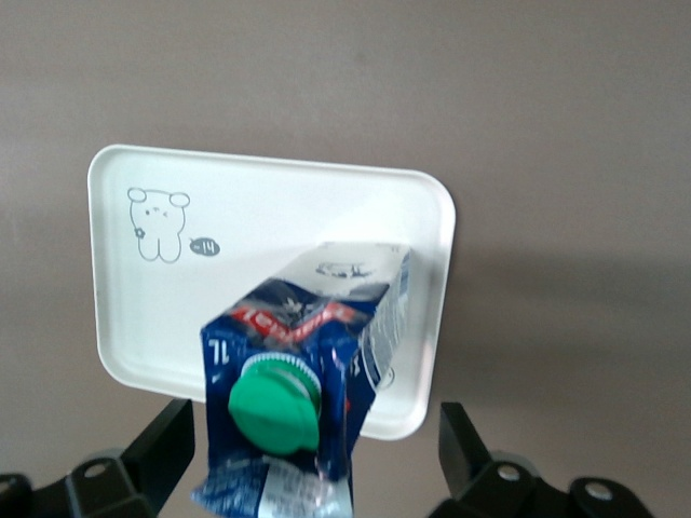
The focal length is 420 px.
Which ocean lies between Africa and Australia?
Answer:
The Indian Ocean
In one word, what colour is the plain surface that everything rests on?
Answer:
Grey
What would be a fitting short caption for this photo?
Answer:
Carton with green cap on white tray
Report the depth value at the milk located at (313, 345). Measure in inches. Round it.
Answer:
6 in
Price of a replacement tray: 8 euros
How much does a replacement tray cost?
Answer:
8 euros
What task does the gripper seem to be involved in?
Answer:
Picking up or placing a carton
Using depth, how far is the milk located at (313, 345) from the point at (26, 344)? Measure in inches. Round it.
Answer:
17 in
